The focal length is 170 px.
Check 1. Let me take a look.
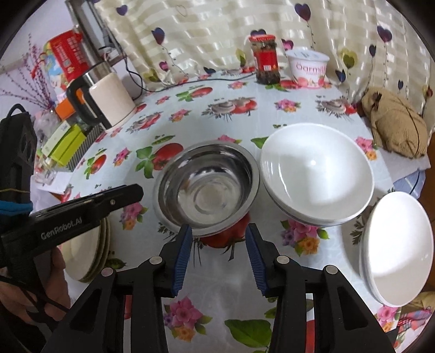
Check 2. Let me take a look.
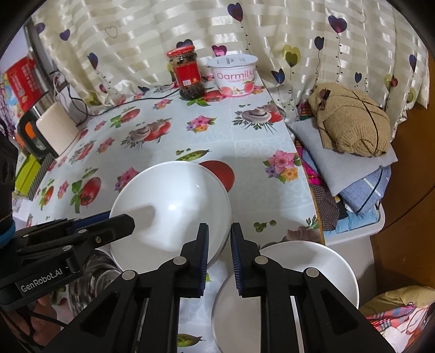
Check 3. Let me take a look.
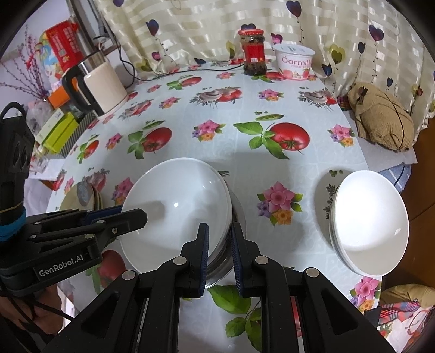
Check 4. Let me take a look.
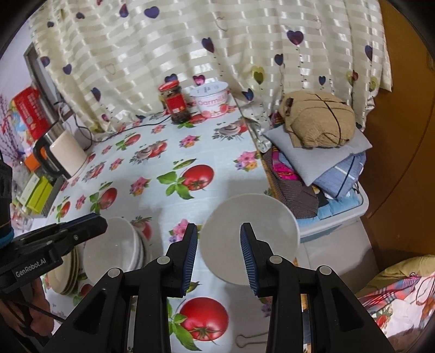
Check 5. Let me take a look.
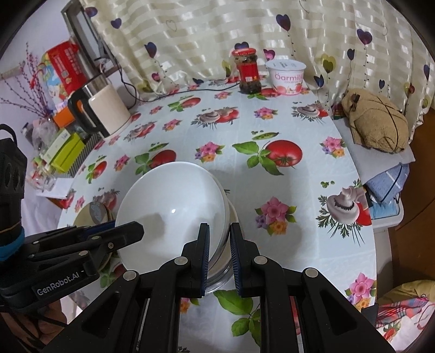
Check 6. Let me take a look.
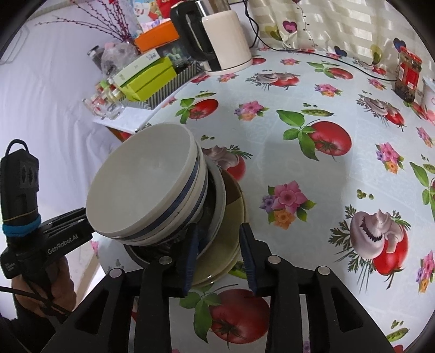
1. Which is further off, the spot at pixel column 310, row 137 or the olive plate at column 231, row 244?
the spot at pixel column 310, row 137
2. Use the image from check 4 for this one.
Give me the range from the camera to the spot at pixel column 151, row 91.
520 millimetres
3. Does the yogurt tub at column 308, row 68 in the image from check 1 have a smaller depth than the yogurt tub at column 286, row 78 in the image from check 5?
yes
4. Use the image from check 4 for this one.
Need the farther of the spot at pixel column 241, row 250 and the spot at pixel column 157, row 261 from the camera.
the spot at pixel column 241, row 250
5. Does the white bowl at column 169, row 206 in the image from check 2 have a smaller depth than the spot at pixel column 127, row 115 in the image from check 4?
yes
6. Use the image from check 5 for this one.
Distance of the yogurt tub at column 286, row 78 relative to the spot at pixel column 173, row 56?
368 millimetres
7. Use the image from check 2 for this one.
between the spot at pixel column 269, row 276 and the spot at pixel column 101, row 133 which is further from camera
the spot at pixel column 101, row 133
